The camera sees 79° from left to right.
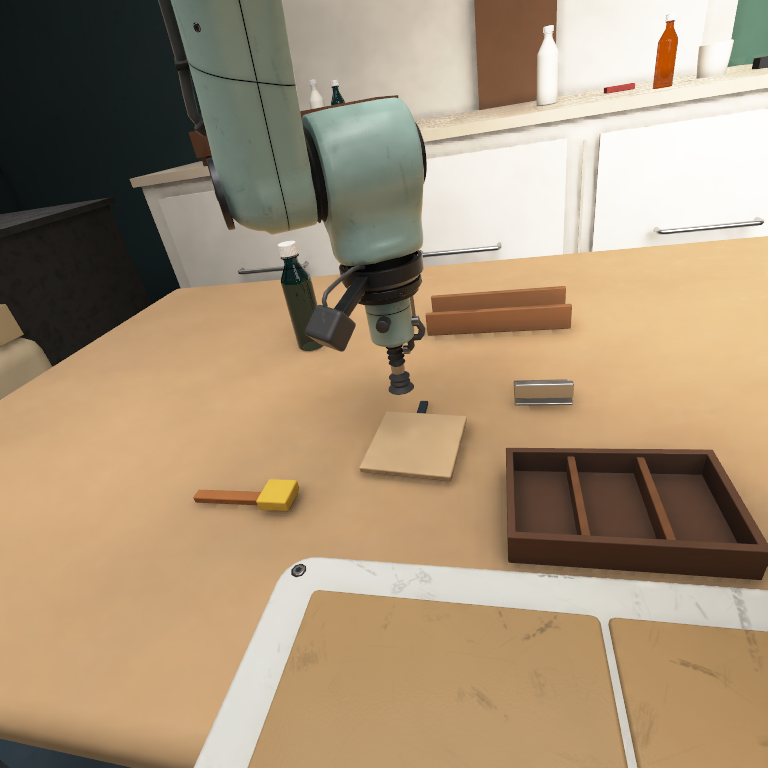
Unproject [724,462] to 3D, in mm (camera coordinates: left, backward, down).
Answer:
(-288, -396, 66)

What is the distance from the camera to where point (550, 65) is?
1529mm

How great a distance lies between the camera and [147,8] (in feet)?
7.78

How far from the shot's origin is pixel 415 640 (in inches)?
5.21

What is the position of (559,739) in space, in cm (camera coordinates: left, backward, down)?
(-4.0, -10.7, 8.2)

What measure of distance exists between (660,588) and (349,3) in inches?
106.62

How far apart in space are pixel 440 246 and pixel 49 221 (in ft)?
4.30

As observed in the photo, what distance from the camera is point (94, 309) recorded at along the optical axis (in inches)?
68.83

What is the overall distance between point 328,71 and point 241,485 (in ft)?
8.08

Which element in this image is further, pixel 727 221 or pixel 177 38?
pixel 727 221

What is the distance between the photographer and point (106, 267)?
1.81 metres

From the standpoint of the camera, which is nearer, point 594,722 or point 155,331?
point 594,722

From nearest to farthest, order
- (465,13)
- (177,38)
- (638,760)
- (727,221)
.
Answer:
(638,760)
(177,38)
(727,221)
(465,13)

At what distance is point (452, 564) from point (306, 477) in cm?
17.6

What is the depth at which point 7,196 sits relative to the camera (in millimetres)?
3046

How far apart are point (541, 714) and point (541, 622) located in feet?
0.08

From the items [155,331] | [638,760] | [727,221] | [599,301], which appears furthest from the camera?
[727,221]

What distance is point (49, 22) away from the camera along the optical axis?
98.33 inches

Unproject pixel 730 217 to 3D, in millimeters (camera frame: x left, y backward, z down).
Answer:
(-1023, -1382, -491)

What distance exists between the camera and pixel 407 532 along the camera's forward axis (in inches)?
15.15

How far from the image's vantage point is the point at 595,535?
347mm

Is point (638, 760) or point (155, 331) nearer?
point (638, 760)

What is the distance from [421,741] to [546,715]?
30 mm
